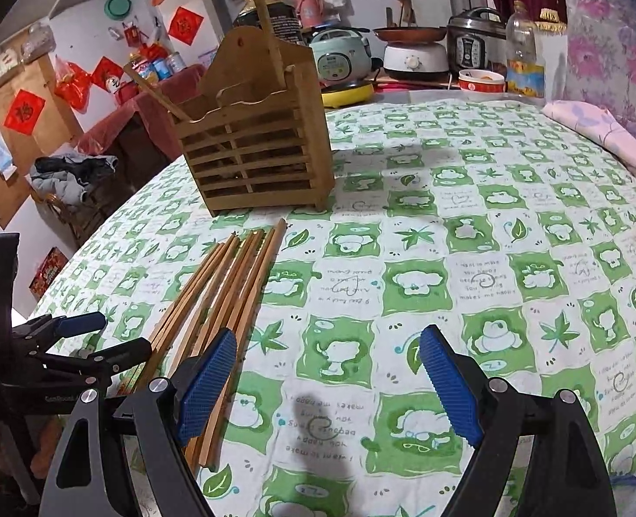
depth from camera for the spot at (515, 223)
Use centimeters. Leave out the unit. 18.0
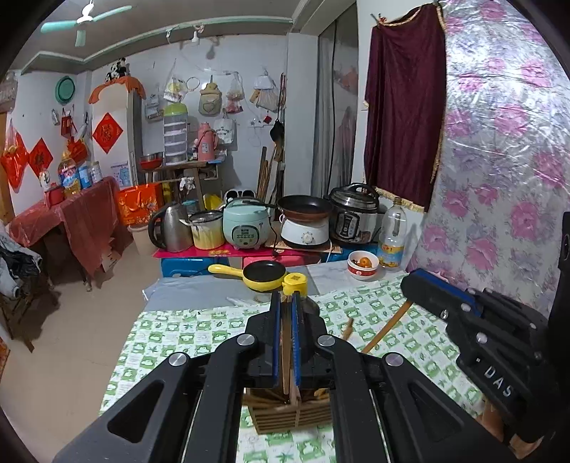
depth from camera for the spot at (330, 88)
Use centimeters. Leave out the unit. 182.7
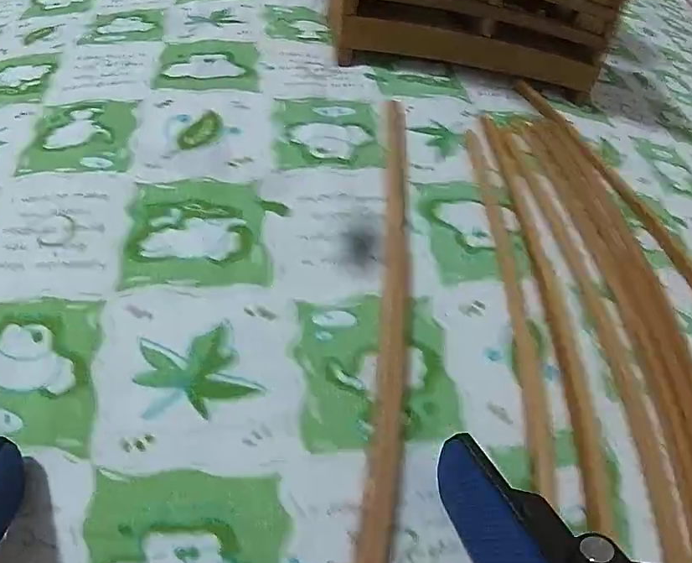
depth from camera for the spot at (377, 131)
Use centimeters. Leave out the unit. 19.3
